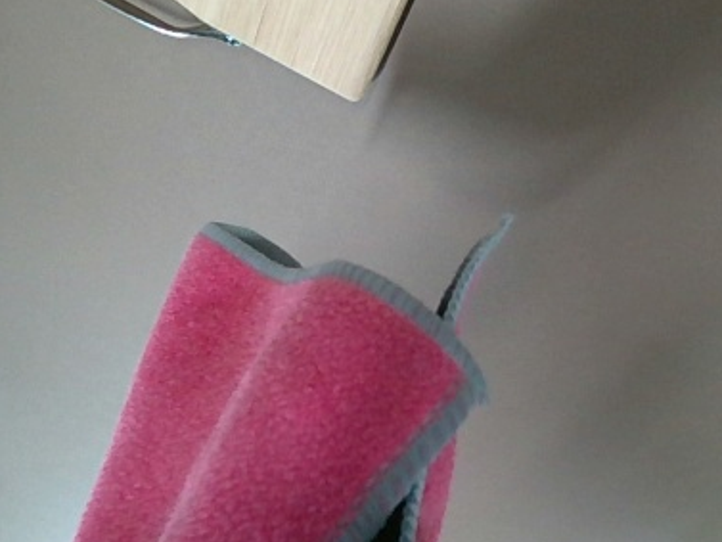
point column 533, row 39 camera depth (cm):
33
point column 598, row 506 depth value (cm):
53
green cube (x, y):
Can't see any green cube.
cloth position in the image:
column 257, row 506
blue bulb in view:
No.
